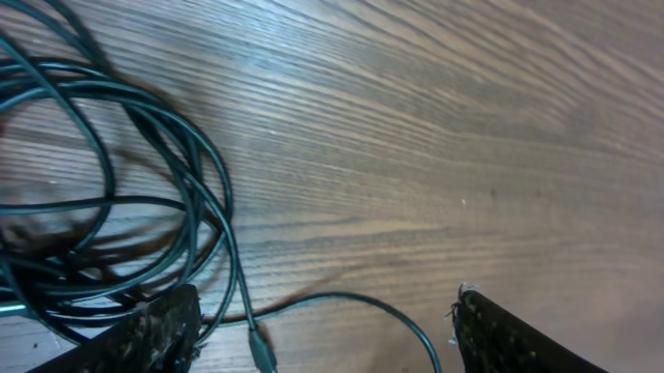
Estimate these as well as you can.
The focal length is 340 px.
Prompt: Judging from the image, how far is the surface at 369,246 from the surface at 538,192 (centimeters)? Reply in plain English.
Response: That's roughly 16 cm.

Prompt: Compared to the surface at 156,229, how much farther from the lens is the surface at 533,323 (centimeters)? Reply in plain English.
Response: I'd say 16 cm.

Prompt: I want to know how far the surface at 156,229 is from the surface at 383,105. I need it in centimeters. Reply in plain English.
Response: Somewhere around 15 cm.

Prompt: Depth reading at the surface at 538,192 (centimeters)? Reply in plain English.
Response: Its depth is about 29 cm.

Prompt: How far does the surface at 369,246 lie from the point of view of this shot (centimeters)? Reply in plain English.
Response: Around 25 cm.

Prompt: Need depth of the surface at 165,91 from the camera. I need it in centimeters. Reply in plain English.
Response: Around 17 cm.

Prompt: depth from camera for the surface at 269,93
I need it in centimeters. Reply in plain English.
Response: Estimated at 19 cm.

